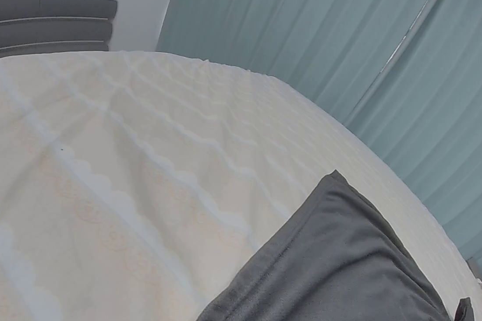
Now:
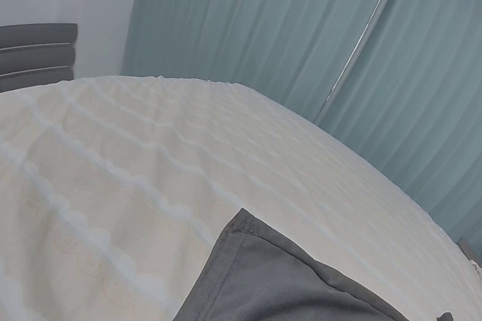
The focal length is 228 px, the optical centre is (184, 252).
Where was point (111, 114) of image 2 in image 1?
[172, 87]
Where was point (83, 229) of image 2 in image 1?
[172, 170]
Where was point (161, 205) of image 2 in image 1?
[230, 164]
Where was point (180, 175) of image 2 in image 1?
[241, 145]
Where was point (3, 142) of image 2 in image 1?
[80, 92]
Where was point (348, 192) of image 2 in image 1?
[372, 189]
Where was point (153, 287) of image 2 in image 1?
[234, 221]
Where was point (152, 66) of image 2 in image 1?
[187, 51]
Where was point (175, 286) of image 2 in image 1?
[249, 224]
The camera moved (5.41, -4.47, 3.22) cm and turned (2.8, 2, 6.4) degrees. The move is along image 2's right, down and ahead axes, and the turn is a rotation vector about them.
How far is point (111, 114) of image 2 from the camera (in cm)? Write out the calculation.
Match in image 1: (172, 87)
Lens distortion: too large to triangulate
Depth by eye ~ 32.8 cm
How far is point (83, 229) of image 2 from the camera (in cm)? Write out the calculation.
Match in image 1: (172, 170)
Lens distortion: too large to triangulate
Depth by eye ~ 17.1 cm
